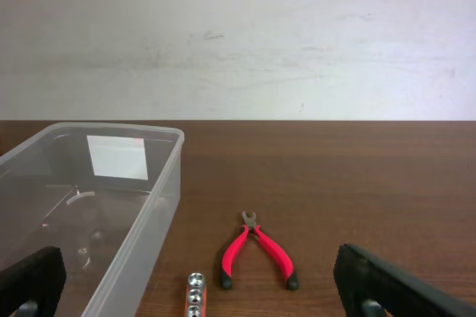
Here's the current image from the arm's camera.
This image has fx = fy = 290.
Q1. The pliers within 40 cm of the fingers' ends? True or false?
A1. True

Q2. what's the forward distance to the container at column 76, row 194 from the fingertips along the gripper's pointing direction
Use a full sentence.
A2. Along the tool axis, the container at column 76, row 194 sits beyond the tool tip by 27.5 cm.

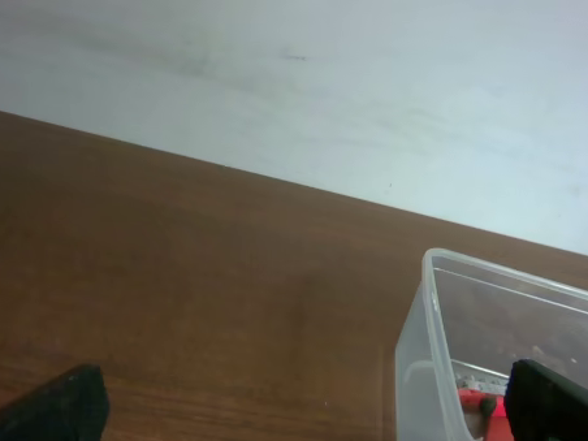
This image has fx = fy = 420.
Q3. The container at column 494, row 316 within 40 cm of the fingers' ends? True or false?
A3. True

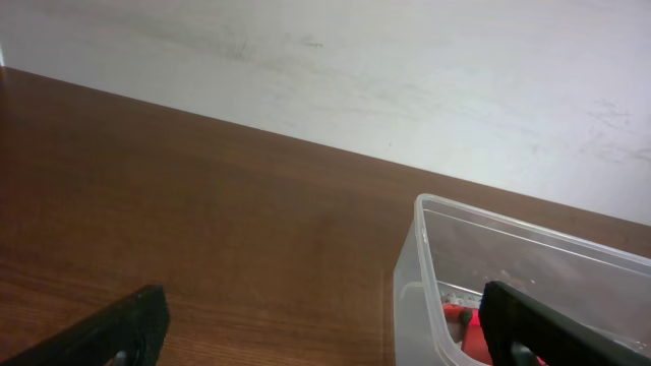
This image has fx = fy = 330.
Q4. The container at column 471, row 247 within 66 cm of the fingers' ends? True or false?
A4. True

